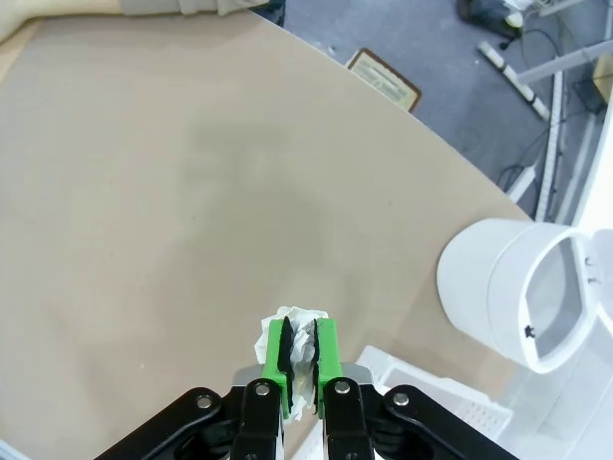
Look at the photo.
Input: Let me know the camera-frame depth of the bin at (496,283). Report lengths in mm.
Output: approximately 286 mm
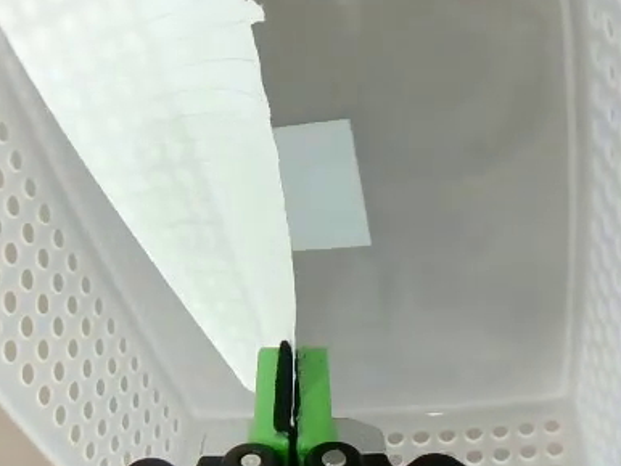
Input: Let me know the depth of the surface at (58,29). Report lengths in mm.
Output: approximately 170 mm
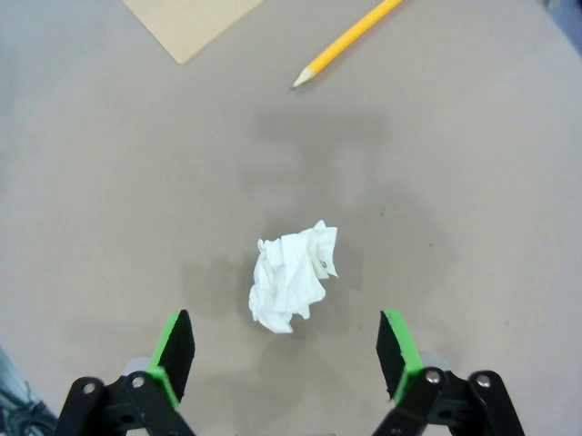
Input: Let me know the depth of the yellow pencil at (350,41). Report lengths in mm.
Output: approximately 178 mm
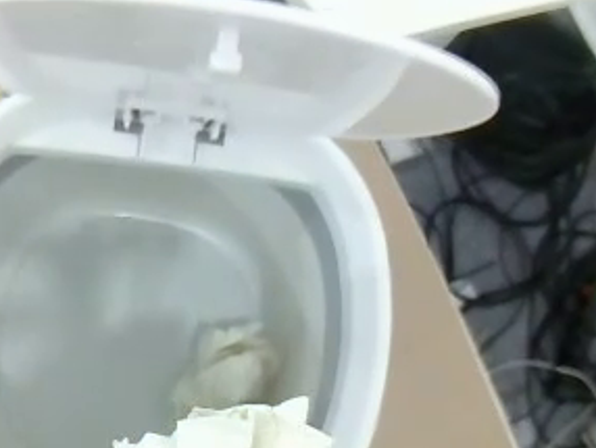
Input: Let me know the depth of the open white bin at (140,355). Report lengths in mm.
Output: approximately 313 mm
